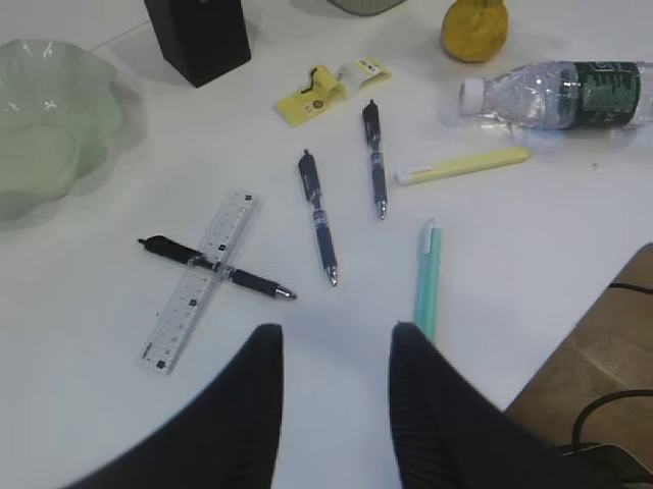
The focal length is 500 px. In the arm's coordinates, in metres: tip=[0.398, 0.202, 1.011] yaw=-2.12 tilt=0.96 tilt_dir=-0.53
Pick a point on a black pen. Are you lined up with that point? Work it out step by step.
Black pen: pixel (157, 245)
Where the gripper would land, going straight down: below the picture
Offset right in the picture: about -0.152 m
Offset up in the picture: about 0.183 m
Picture right, in the arm's axes = (cos(yaw), sin(yaw)) = (cos(-2.12), sin(-2.12)) = (-0.522, -0.853)
Picture up, in the arm's axes = (-sin(yaw), cos(yaw)) = (0.853, -0.522)
Move = offset right * picture right + offset up * picture up = -0.152 * (-0.522, -0.853) + 0.183 * (0.853, -0.522) = (0.235, 0.034) m
Target = tip + move = (0.398, 0.202) + (0.235, 0.034) = (0.633, 0.236) m
Distance to move = sqrt(0.235^2 + 0.034^2) = 0.237 m
Lined up (within 0.02 m)? 0.237 >= 0.02, so no
